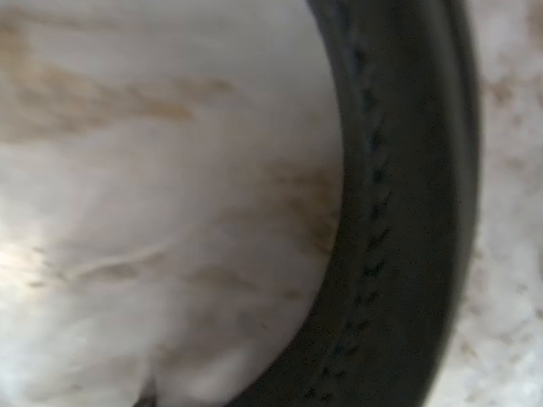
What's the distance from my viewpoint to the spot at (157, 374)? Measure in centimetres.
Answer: 9.0 centimetres.
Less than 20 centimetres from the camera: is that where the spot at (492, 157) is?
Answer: Yes.
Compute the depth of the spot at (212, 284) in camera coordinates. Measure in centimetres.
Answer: 8.5 centimetres.
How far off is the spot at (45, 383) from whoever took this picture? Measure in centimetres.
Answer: 8.3 centimetres.
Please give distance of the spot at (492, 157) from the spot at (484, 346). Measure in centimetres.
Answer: 5.5 centimetres.
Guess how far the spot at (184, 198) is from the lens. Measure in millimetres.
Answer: 76 millimetres.
